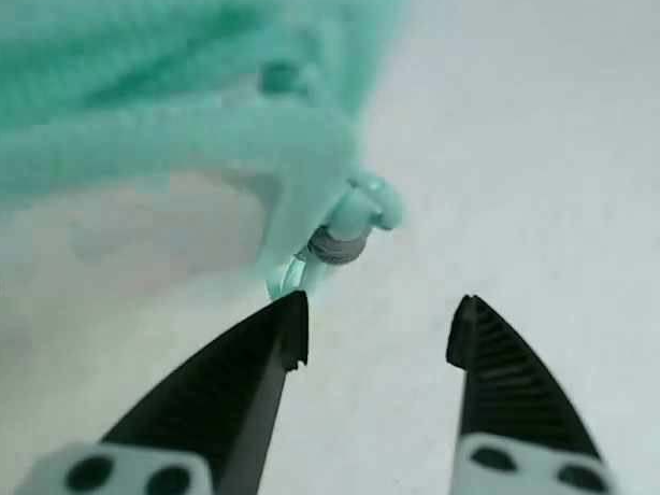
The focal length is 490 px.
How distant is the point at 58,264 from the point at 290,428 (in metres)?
0.137

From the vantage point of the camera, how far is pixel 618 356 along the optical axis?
277mm

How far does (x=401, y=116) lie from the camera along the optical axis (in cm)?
26.8

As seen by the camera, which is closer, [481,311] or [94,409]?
[481,311]

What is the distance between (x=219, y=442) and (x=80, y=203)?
19.0 centimetres

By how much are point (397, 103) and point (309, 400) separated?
0.539ft

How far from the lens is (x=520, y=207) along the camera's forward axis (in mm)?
275

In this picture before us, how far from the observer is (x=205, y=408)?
3.58 inches

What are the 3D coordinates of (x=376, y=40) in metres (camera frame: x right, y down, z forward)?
(0.026, -0.114, 0.269)

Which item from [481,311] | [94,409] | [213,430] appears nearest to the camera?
[213,430]

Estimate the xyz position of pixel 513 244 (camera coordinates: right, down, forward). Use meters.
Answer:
(0.101, -0.002, 0.272)

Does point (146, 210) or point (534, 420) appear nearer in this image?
point (534, 420)

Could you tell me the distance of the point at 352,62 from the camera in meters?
0.265

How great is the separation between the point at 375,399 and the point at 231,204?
0.123 m

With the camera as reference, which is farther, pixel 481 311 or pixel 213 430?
pixel 481 311

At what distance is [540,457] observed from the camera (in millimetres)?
80

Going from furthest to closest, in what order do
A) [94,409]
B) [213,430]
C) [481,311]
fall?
[94,409] > [481,311] > [213,430]

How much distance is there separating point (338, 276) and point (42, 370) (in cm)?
14.6

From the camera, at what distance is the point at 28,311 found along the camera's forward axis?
0.225m

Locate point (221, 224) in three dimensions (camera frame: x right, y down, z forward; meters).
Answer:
(-0.055, -0.012, 0.245)

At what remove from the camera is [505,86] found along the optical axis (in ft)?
0.917

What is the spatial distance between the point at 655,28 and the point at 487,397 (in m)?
0.309

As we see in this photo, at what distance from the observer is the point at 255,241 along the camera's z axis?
0.811ft
